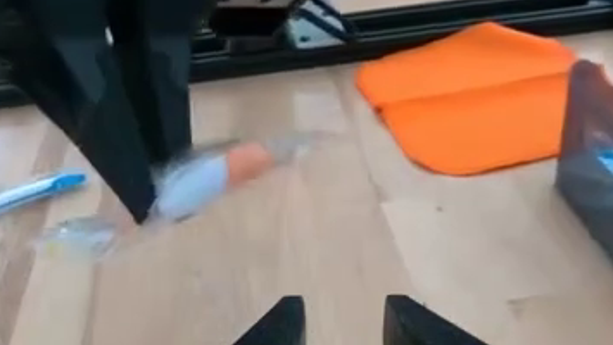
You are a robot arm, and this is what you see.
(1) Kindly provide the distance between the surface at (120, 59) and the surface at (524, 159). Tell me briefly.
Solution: Close to 30.9 cm.
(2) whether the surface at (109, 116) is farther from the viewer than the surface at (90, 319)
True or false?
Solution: false
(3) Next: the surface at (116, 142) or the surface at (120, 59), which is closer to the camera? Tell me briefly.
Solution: The surface at (116, 142), it seems.
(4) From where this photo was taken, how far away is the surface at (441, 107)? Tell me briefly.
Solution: Maybe 46.8 cm.
